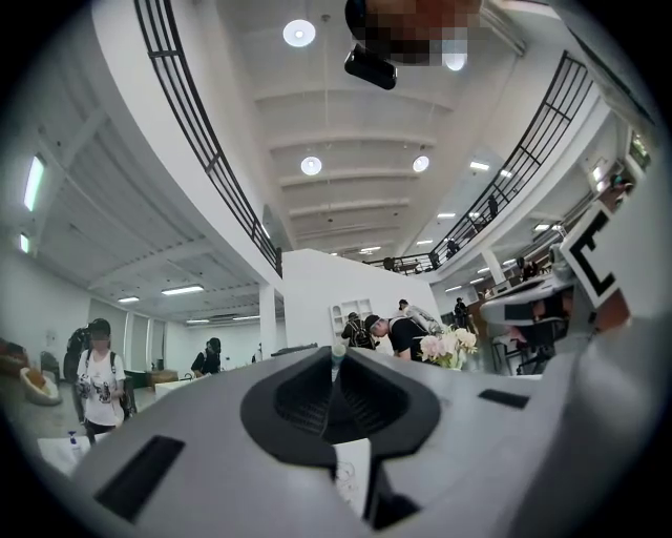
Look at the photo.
1. Estimate the real-world distance between the spot at pixel (203, 215) and the spot at pixel (414, 268). Give it in m. Reply in plain English.
They're about 7.27 meters apart.
2. What's the range from the camera to the spot at pixel (203, 215)? Give it in m. Reply in plain English.
Its depth is about 1.36 meters.
3. The spot at pixel (265, 316) is how far from the camera? Give it in m. Reply in plain English.
Roughly 2.96 meters from the viewpoint.
4. What is the depth separation between the spot at pixel (254, 222) and the spot at pixel (281, 270), the farther of the two? Give it in m. Reply in plain English.
Roughly 1.32 meters.
5. What is the Euclidean distance between the spot at pixel (254, 222) and the spot at pixel (265, 316)? Give it in m. Reply in plain English.
Roughly 2.02 meters.
6. What distance is the spot at pixel (309, 227) from the camera at? Give it in m. Reply in plain English.
The spot at pixel (309, 227) sits about 7.68 meters away.
7. From this vantage point, how far off is the spot at pixel (307, 208)? Give it in m. Reply in plain English.
Estimated at 6.75 meters.
8. Checking: how far is the spot at pixel (414, 268) from my camera right now? Give it in m. Reply in plain English.
About 6.67 meters from the camera.
